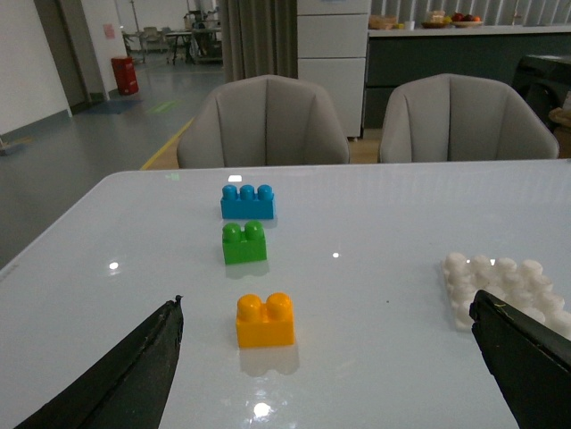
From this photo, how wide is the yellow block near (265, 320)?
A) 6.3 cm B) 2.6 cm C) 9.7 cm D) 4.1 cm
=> A
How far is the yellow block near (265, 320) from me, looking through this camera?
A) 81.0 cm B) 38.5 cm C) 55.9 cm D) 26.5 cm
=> B
